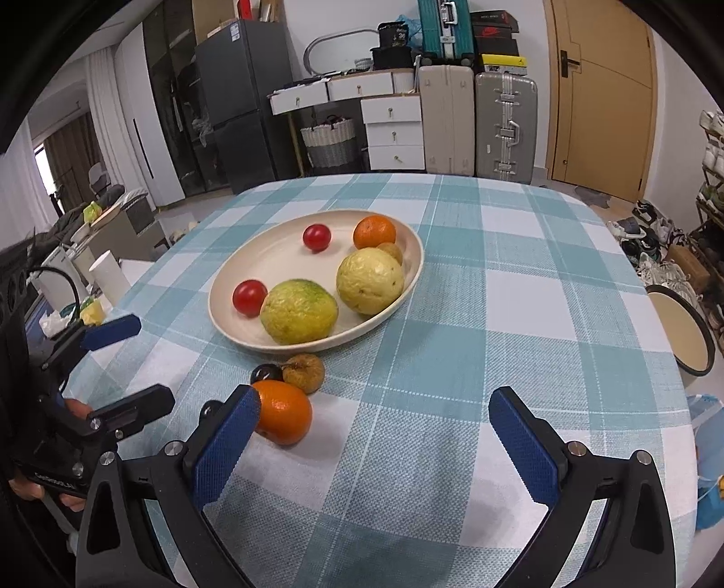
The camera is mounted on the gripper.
I'm wondering how far the surface at (378, 440) is from the surface at (501, 288). I need it in metres. Approximately 0.169 m.
Camera distance of the surface at (548, 458)? I need it in metres. Approximately 0.060 m.
What distance is the surface at (501, 288) from the camera at? I need it in metres. Approximately 0.234 m.
How far does the camera sit from the surface at (378, 440)? I need it in metres. Approximately 0.154 m.
What distance separates the surface at (473, 429) from the camera? I need it in metres. Approximately 0.151 m.
Which is the more faraway one, the surface at (217, 448) or the surface at (232, 364)? The surface at (232, 364).
From the camera, how far is the surface at (445, 78)? I need it in metres. Approximately 1.103 m.
